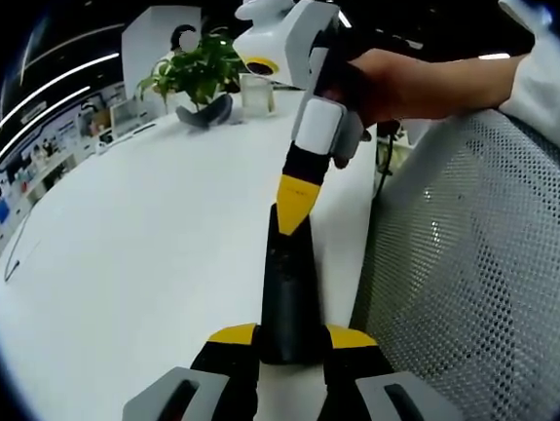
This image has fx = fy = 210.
**Need depth of pixel (302, 385) from the camera.**
9.1 cm

**distance from camera to pixel (186, 185)?**
28.4 cm

**Work out how far pixel (369, 84) is from the camera's viewpoint.**
12.6 cm

**400 cm: is pixel (137, 123) farther than that from the camera? True or false?**
false

**Depth-wise, which is further back, pixel (414, 185) or pixel (436, 237)?**
pixel (414, 185)

